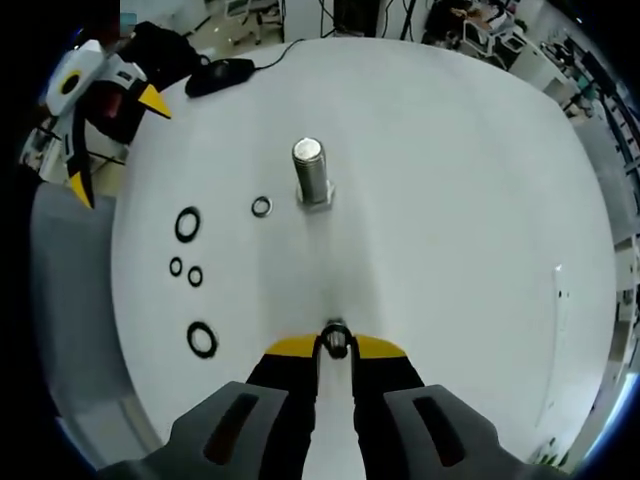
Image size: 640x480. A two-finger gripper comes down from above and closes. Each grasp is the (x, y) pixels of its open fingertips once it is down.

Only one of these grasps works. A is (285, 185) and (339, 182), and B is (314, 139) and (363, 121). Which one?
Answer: A

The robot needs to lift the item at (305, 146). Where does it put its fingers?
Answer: [[282, 188], [339, 163]]

